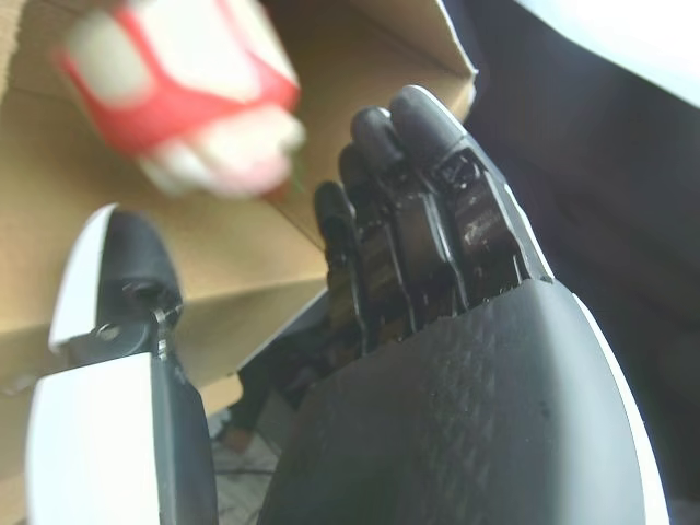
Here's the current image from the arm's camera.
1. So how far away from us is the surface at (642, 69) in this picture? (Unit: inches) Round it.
about 11 in
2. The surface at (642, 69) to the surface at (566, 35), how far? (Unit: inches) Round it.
about 3 in
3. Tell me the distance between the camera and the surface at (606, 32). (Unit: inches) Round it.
about 11 in
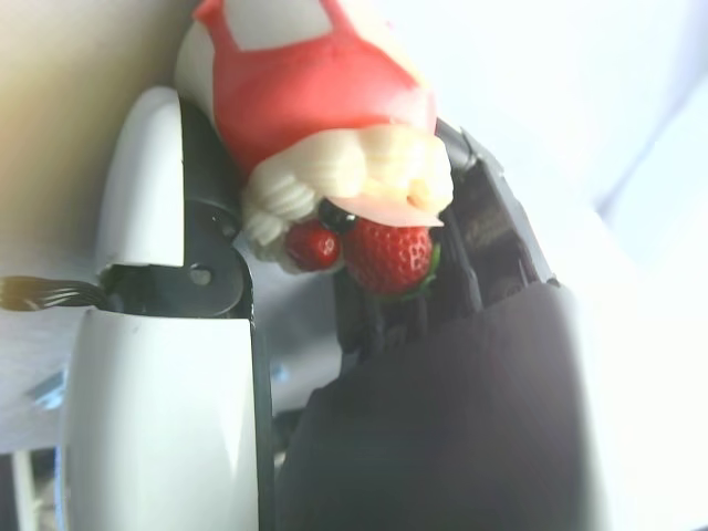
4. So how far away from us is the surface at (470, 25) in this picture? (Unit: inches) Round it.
about 5 in
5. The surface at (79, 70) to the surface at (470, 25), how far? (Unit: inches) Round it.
about 5 in
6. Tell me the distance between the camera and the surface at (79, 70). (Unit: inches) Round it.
about 3 in
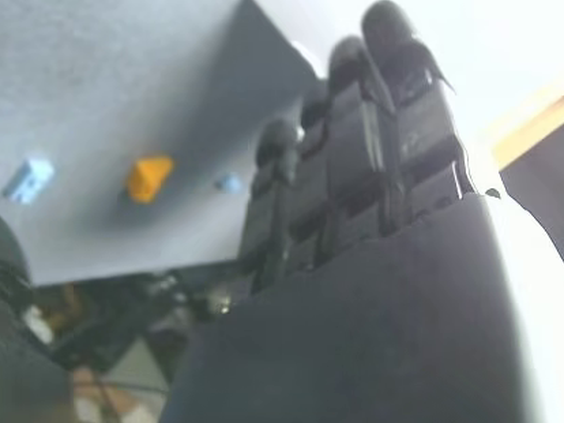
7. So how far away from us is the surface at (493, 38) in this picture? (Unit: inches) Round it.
about 8 in
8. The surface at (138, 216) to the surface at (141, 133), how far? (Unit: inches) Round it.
about 5 in
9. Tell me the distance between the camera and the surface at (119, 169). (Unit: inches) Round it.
about 14 in
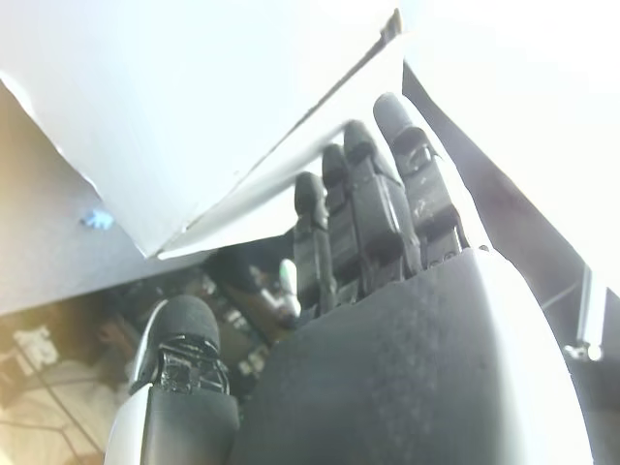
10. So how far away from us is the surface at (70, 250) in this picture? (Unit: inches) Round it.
about 15 in
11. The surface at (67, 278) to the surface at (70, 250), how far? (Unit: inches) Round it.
about 3 in
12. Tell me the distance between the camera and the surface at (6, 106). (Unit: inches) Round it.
about 8 in
